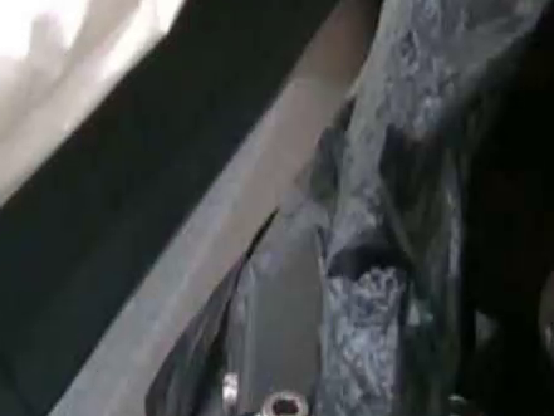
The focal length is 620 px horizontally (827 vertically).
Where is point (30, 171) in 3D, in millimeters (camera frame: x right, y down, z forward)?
(-148, -16, 372)

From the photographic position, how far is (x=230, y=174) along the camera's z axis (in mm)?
546

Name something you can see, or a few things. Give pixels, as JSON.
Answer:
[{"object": "crinkled black plastic bag", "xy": [420, 138]}]

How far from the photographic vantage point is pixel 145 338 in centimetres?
45.0

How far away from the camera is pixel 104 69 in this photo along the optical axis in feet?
1.298

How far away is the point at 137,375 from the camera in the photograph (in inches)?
17.17

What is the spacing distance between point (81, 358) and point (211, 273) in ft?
0.381

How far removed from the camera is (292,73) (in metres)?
0.620

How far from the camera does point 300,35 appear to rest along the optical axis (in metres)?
0.621

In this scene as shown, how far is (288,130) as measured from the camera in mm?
607

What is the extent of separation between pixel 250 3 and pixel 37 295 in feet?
0.878

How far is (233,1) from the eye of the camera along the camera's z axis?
0.533 m

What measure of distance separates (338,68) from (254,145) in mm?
166

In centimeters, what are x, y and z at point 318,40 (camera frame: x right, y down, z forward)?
(4.4, -13.2, 66.0)

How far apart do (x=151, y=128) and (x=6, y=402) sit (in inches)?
7.10
